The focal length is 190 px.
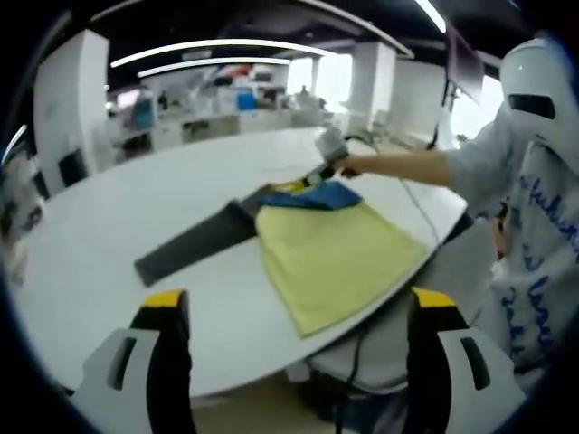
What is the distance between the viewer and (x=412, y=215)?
1.744 feet

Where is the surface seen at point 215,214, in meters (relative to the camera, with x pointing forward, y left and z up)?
(0.476, 0.212, -0.010)

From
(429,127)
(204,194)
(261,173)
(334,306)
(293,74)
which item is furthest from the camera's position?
(293,74)

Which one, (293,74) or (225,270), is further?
(293,74)

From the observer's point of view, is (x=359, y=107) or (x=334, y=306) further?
(x=359, y=107)

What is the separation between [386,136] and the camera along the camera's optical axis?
143.10 inches

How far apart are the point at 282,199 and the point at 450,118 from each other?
1.210m

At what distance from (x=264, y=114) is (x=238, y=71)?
165.82 inches

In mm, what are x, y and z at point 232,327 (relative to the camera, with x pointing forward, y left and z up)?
(250, 101, -183)

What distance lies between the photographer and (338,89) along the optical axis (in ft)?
14.751

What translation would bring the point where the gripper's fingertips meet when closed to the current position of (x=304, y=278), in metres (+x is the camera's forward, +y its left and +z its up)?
(0.214, -0.017, -0.074)

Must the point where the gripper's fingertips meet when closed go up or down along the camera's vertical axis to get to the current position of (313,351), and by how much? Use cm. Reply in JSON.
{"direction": "down", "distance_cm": 15.8}

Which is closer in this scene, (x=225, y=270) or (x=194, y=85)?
(x=225, y=270)

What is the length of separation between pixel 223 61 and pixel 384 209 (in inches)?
257.63

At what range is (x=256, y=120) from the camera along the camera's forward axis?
2349 millimetres

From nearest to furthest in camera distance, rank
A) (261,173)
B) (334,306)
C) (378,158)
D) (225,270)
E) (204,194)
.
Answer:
(334,306), (225,270), (378,158), (204,194), (261,173)

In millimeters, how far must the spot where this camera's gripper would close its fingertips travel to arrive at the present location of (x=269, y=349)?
190

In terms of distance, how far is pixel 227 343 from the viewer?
0.227m

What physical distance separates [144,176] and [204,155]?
30.9 centimetres

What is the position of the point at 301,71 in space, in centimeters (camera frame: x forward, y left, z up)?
(508.1, -16.6, 451.2)

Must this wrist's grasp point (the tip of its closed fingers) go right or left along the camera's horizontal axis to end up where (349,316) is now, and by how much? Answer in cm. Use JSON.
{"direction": "right", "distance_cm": 9.1}

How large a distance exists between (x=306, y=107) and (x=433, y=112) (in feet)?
11.197

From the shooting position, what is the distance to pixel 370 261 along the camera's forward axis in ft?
1.249

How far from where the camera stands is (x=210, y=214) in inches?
18.60

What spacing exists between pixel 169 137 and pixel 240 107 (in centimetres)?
103.4

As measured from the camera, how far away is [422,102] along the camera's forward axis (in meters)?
3.476

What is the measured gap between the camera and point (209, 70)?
14.560 feet
